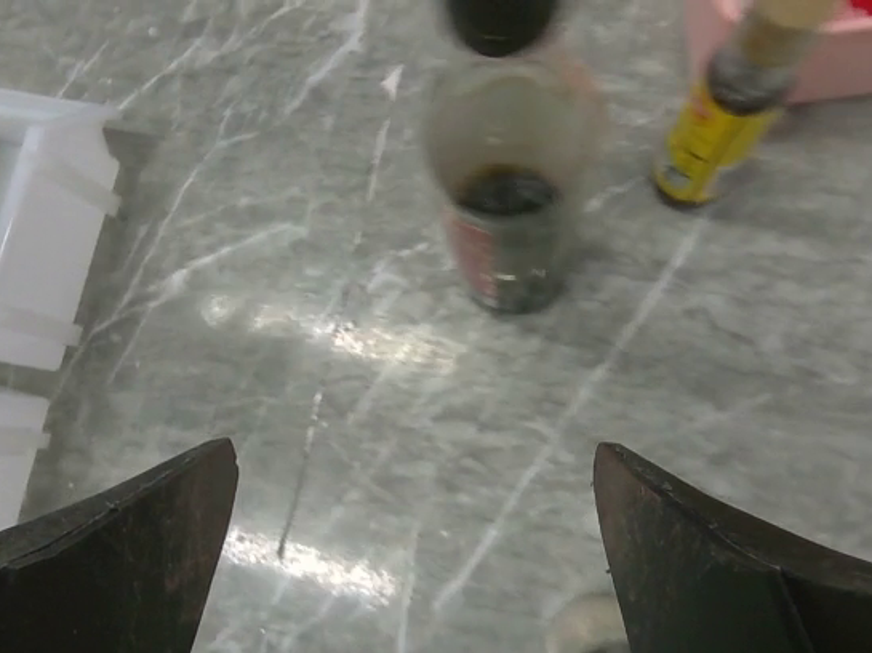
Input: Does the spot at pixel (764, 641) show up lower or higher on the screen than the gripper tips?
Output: lower
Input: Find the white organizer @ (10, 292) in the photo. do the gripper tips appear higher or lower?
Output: lower
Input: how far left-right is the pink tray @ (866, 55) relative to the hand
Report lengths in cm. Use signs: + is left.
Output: -21.9
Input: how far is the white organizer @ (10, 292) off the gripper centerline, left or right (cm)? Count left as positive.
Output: 23.4
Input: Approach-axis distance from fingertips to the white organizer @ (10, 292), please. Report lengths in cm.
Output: 17.9
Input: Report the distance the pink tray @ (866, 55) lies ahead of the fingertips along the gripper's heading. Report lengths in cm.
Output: 24.4
